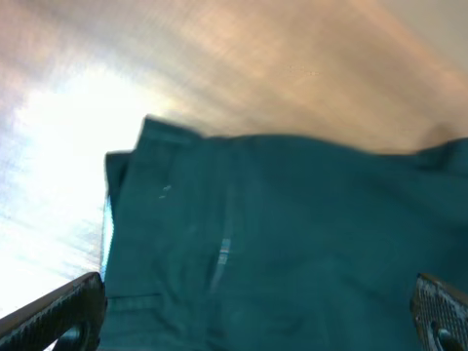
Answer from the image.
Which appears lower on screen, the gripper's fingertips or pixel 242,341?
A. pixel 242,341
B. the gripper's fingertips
A. pixel 242,341
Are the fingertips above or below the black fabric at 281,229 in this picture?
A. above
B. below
B. below
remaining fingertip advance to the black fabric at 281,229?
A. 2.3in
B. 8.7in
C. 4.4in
B. 8.7in
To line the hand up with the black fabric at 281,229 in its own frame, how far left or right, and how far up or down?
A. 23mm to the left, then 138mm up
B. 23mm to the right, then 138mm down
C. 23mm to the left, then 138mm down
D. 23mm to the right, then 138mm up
B. 23mm to the right, then 138mm down
